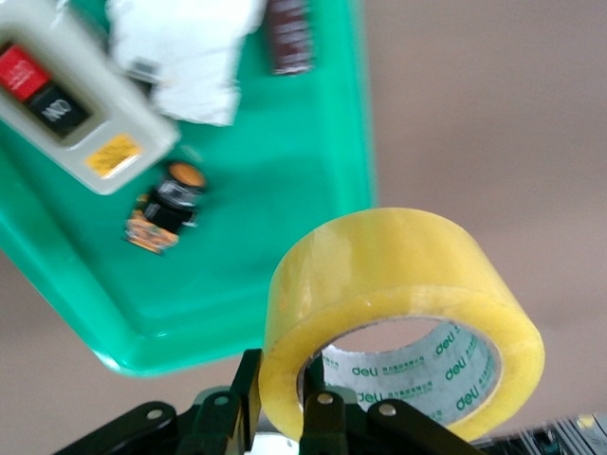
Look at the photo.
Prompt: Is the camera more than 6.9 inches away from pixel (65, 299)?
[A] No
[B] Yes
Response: [B]

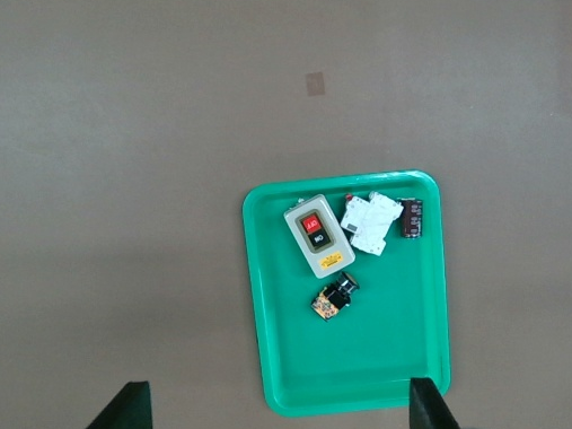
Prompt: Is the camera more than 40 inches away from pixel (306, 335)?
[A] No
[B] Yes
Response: [A]

